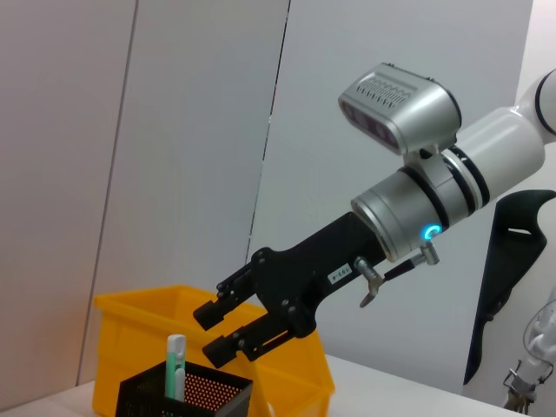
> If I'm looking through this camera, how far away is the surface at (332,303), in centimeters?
It's roughly 90.6 cm from the lens.
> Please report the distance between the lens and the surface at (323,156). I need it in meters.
About 0.909 m.
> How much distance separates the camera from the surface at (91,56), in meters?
The surface at (91,56) sits about 0.526 m away.
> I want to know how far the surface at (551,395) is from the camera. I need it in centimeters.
230.1 cm from the camera.
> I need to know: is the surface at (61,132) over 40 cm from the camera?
Yes.
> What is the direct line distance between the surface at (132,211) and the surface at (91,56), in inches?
My estimate is 7.2 in.
